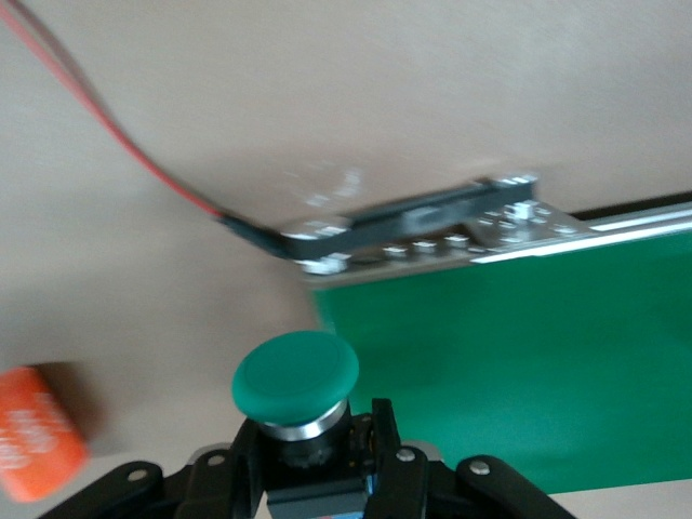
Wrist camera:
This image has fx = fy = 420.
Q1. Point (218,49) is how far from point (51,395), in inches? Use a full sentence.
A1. Point (51,395) and point (218,49) are 10.8 inches apart.

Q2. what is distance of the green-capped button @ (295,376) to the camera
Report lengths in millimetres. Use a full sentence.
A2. Relative to the camera, the green-capped button @ (295,376) sits at a depth of 130 millimetres.

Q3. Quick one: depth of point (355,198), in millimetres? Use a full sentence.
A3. Point (355,198) is at a depth of 247 millimetres.

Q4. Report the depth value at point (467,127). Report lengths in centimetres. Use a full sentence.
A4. The depth of point (467,127) is 23.1 centimetres.

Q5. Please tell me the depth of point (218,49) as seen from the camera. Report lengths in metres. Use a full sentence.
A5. The z-distance from the camera to point (218,49) is 0.221 metres.

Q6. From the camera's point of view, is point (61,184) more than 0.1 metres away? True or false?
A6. True

